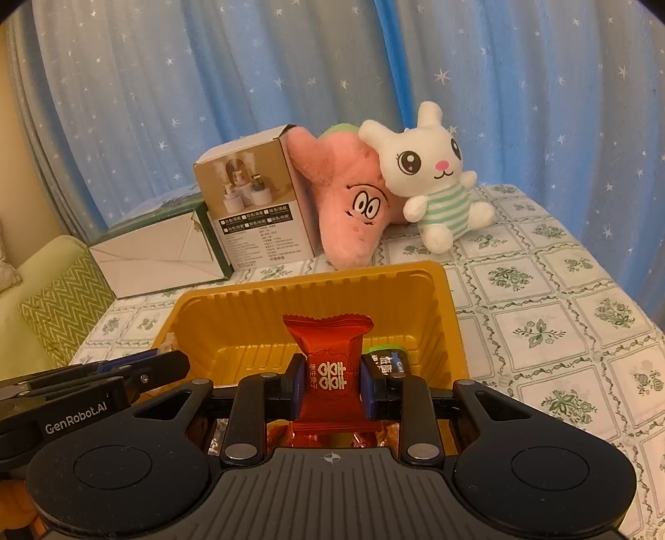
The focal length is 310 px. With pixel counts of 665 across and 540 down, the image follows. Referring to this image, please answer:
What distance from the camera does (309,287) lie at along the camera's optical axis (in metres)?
0.281

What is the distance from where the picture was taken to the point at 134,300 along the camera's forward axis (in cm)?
49.1

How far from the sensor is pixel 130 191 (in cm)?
90.9

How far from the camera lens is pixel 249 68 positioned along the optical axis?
53.9 centimetres

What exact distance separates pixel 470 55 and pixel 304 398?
0.574 m

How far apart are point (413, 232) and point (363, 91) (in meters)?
0.276

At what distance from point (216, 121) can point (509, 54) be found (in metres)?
0.690

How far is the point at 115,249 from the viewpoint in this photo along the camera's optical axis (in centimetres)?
44.7

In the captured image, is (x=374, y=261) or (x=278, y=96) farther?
(x=278, y=96)

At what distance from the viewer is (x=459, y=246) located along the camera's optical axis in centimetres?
39.0

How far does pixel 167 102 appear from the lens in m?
0.623

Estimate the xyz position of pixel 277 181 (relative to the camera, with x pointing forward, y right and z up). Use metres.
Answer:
(0.390, -0.071, 0.139)

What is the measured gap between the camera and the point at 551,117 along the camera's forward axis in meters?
0.437

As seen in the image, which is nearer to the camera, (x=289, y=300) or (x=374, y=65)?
(x=289, y=300)

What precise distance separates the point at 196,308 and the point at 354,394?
24.5cm

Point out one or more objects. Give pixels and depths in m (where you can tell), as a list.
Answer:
- yellow plastic tray [233, 316]: 0.313 m
- red wrapped candy [331, 353]: 0.134 m
- pink plush [353, 200]: 0.401 m
- green cushion [62, 308]
- brown product box [254, 208]: 0.413 m
- white bunny plush [432, 175]: 0.343 m

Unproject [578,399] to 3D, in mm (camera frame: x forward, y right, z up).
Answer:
(185, 205, -93)

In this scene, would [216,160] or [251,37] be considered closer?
[216,160]
